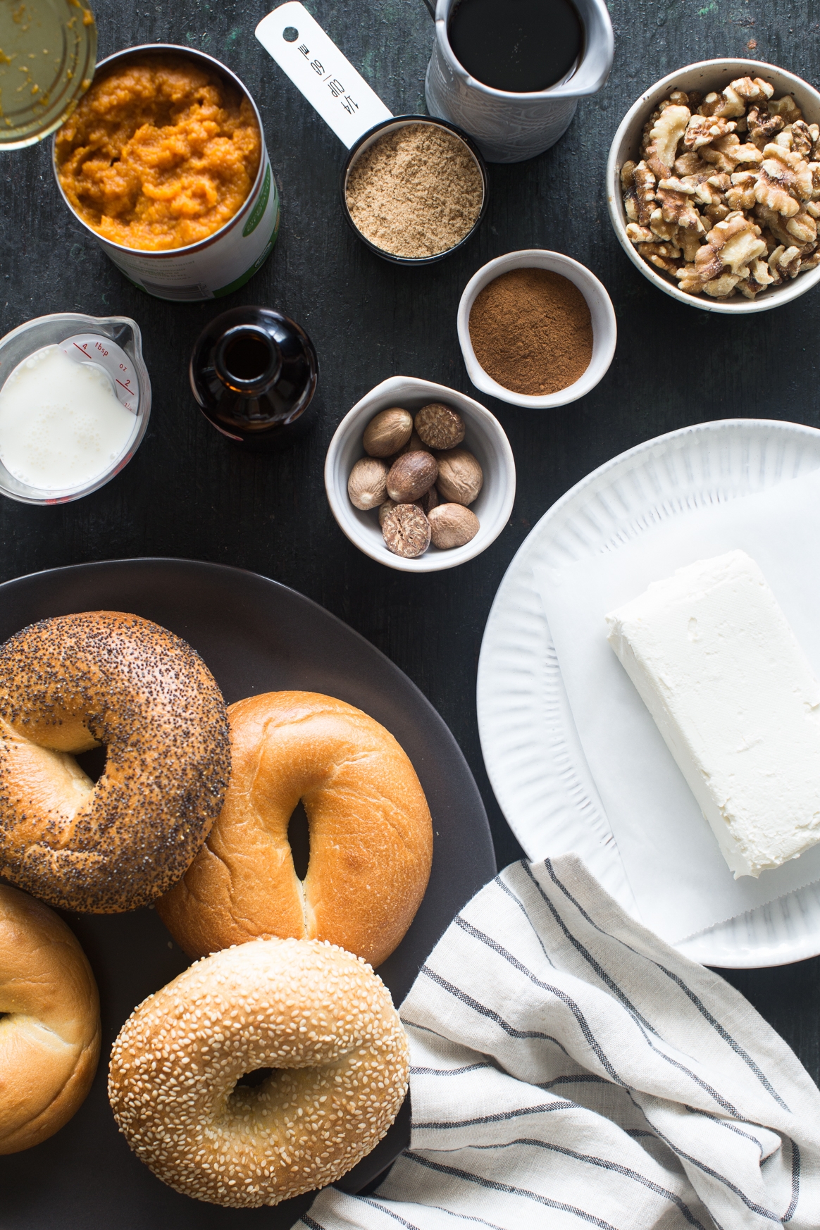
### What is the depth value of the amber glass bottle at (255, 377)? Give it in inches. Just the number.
16.1

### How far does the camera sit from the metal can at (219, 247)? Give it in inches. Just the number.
15.5

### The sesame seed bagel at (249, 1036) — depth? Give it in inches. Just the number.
15.5

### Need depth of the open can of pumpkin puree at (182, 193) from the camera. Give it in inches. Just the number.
15.4

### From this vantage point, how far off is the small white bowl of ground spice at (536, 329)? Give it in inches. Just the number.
17.2

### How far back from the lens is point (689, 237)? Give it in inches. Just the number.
16.8

